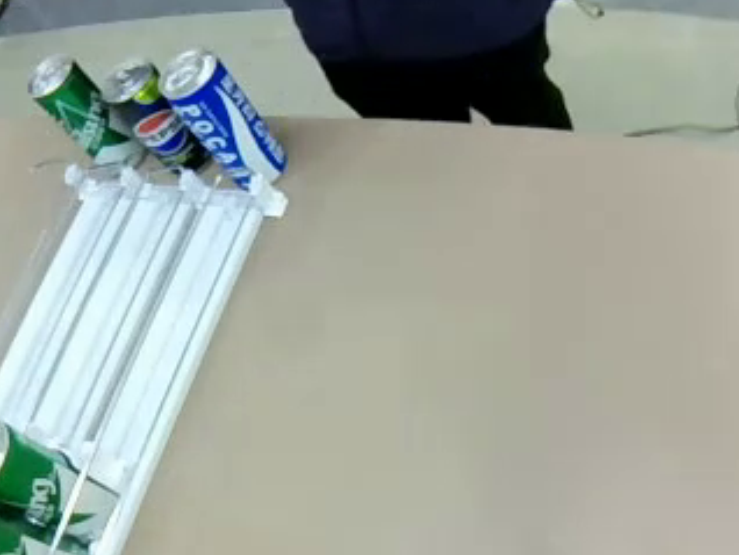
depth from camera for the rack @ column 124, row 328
It's 69.6 cm away.
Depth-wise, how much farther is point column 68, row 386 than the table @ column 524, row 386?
It's 13.4 cm farther away.
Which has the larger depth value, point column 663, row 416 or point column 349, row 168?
That's point column 349, row 168.
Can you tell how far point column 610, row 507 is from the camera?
Approximately 49.4 cm.
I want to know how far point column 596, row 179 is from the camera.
Close to 61.5 cm.
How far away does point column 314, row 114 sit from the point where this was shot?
205.1 cm or so.
